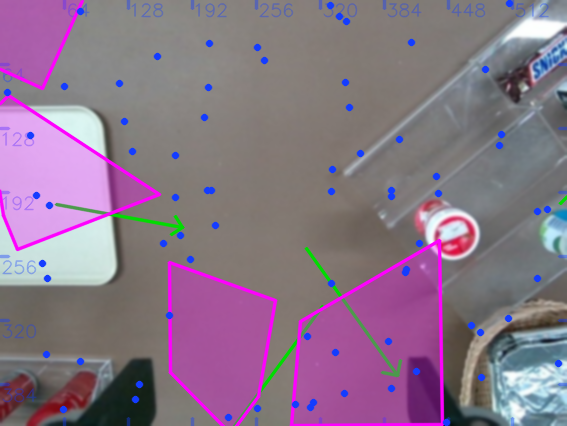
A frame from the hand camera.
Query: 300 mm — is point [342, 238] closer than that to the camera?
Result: nope
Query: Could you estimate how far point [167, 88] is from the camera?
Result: 608 mm
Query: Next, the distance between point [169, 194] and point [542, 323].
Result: 540 mm
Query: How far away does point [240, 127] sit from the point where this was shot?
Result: 610 mm
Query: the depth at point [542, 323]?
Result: 580 mm
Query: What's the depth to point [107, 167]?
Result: 638 mm
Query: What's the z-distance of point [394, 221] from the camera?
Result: 610 mm
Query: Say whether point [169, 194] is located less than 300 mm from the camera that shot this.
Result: nope
